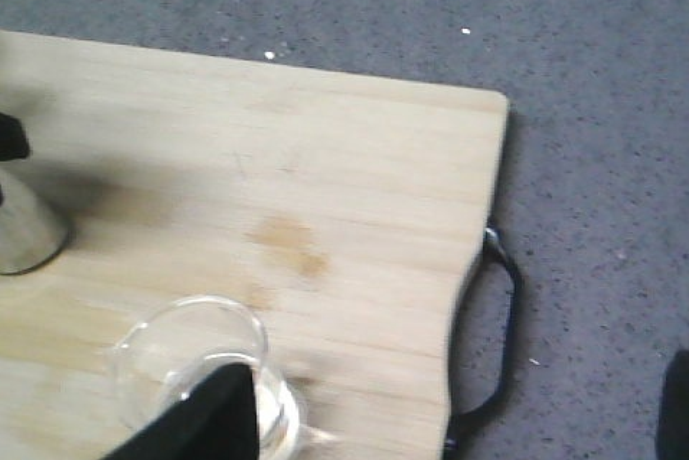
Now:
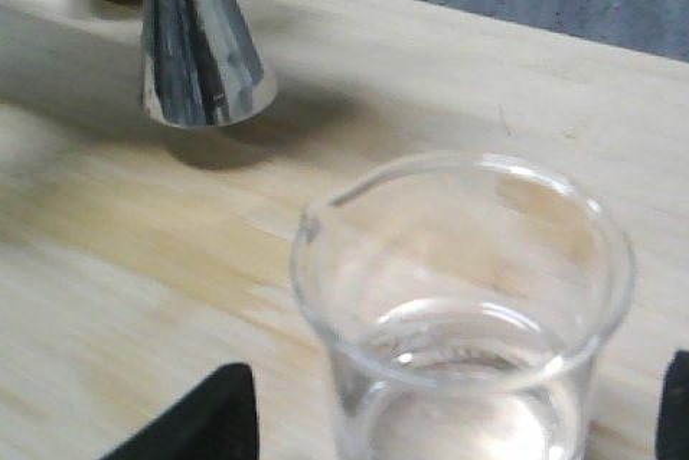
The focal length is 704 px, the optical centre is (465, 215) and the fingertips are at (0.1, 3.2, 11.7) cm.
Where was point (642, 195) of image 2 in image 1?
[338, 211]
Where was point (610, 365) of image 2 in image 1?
[319, 341]
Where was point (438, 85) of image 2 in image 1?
[186, 143]
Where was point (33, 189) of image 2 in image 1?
out of view
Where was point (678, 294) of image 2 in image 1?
[359, 283]
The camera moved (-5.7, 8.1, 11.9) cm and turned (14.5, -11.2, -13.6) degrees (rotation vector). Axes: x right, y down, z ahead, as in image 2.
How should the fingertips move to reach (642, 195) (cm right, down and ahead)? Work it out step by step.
In image 1: (338, 211)
Lens distortion: small
Corrected for the turn = (338, 211) rotated by (-14.5, 11.2, 13.6) degrees = (458, 376)
Disparity in x = 458 - 642 = -184 px
Pixels from centre = 458 - 465 = -7 px
Depth = (focal length * move right - pixels from centre * move ahead) / disparity = (704 * (-5.7) - (-7) * 11.9) / (-184) = (-4012.8 - (-83.3)) / (-184) = -3929.5 / (-184) = 21.4 cm
Right of the camera = (x - centre x) * depth / focal length = (642 - 465) * 21.4 / 704 = 5.4 cm
Down from the camera = (y - centre y) * depth / focal length = (195 - 215) * 21.4 / 704 = -0.6 cm
Offset = (right, down, depth) - fingertips = (5.4, -0.6, 21.4) - (0.1, 3.2, 11.7) = (5.3, -3.8, 9.7) cm
Is that point where the fingertips would close? no
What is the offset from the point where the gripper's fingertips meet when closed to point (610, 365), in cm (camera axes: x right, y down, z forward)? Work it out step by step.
In image 1: (319, 341)
Lens distortion: small
Corrected for the turn = (319, 341) rotated by (-14.5, 11.2, 13.6) degrees = (404, 506)
Disparity in x = 404 - 610 = -206 px
Pixels from centre = 404 - 465 = -61 px
Depth = (focal length * move right - pixels from centre * move ahead) / disparity = (704 * (-5.7) - (-61) * 11.9) / (-206) = (-4012.8 - (-725.9)) / (-206) = -3286.9 / (-206) = 16.0 cm
Right of the camera = (x - centre x) * depth / focal length = (610 - 465) * 16.0 / 704 = 3.3 cm
Down from the camera = (y - centre y) * depth / focal length = (365 - 215) * 16.0 / 704 = 3.4 cm
Offset = (right, down, depth) - fingertips = (3.3, 3.4, 16.0) - (0.1, 3.2, 11.7) = (3.2, 0.2, 4.3) cm
Is that point where the fingertips would close? no
